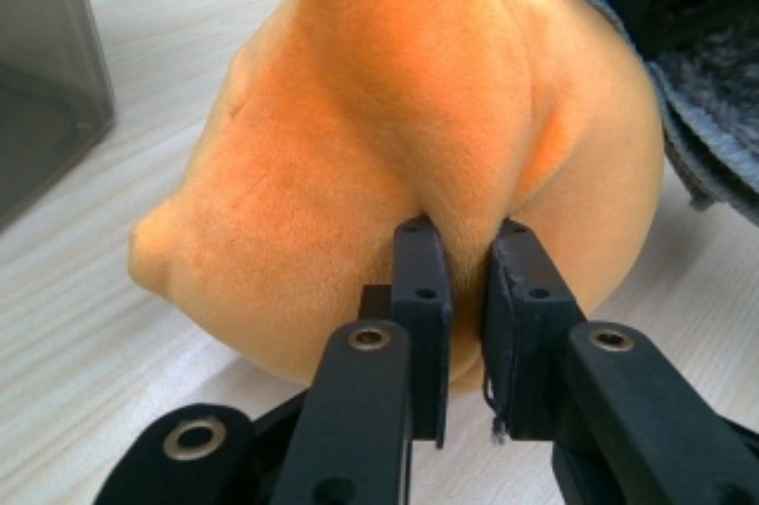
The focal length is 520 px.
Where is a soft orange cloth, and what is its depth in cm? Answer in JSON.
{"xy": [409, 152], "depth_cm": 9.3}
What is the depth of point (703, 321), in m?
0.203
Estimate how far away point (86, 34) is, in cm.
19.5
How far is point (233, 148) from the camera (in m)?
0.103
